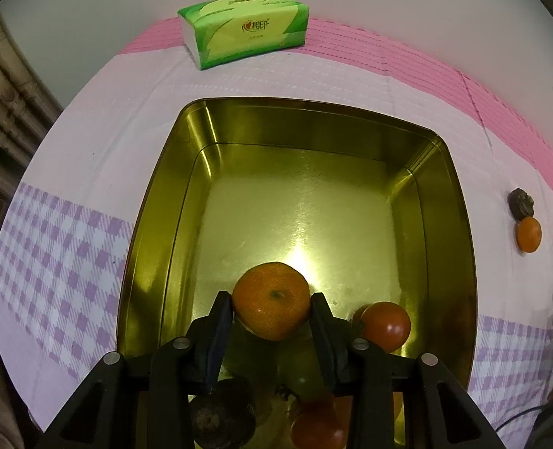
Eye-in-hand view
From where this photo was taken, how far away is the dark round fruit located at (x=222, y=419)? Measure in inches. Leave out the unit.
3.4
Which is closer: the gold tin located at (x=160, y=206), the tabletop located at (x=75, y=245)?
gold tin
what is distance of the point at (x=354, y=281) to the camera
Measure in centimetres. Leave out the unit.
14.0
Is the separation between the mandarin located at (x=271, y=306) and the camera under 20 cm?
Yes.
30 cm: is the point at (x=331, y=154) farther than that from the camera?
No.
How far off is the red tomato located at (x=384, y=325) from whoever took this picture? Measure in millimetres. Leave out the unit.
107
